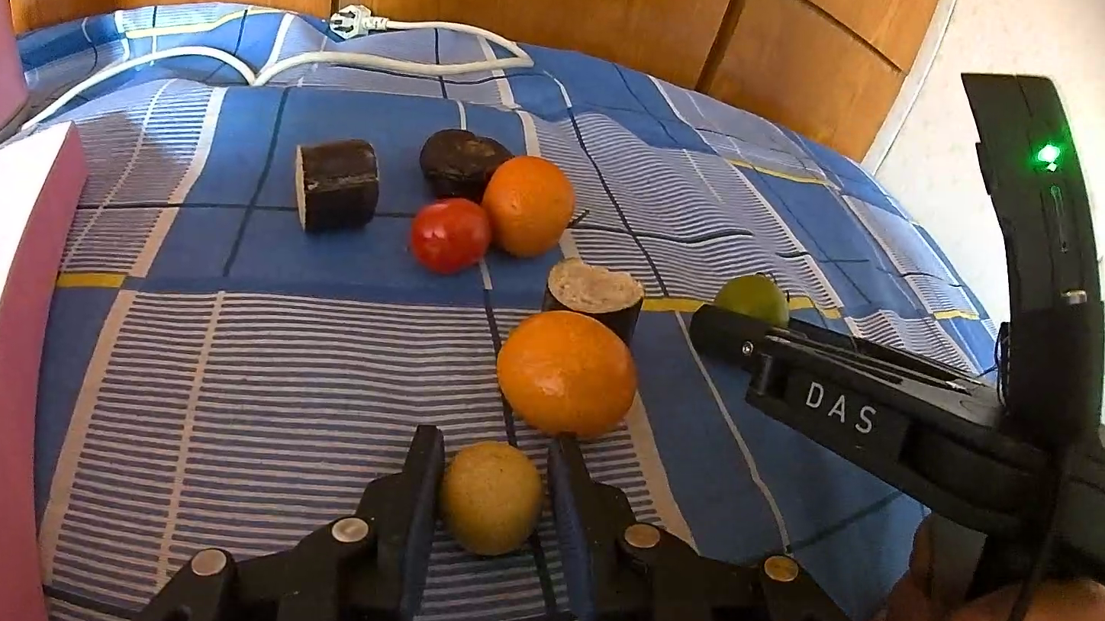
Which sits further from the lens, the red tomato seen at column 449, row 233 or the small yellow-brown fruit?
Answer:
the red tomato
Of the blue striped bedcover and the green tomato seen at column 753, row 300, which has the smaller depth?
Answer:
the blue striped bedcover
Tell me how wide the red tomato seen at column 449, row 233 is. Give it in centimeters. A rough figure will do.
Answer:
3 centimetres
